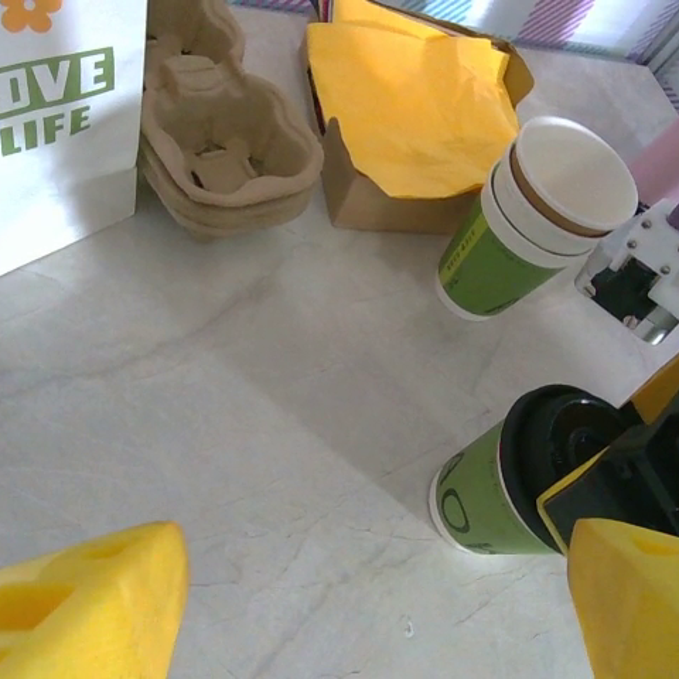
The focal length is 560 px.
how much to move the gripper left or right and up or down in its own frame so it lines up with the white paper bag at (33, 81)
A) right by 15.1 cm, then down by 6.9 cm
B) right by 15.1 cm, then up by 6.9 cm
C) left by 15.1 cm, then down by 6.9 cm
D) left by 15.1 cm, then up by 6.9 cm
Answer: D)
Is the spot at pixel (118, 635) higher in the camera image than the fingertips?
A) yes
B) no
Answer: B)
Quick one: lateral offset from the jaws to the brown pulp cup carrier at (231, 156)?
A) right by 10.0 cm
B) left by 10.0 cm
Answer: B)
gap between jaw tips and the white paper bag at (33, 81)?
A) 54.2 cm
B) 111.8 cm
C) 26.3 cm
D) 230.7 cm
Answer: C)
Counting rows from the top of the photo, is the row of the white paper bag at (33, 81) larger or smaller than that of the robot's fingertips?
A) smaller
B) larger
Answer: A)
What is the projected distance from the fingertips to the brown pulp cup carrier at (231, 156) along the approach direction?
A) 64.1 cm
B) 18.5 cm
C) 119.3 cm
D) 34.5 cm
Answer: D)
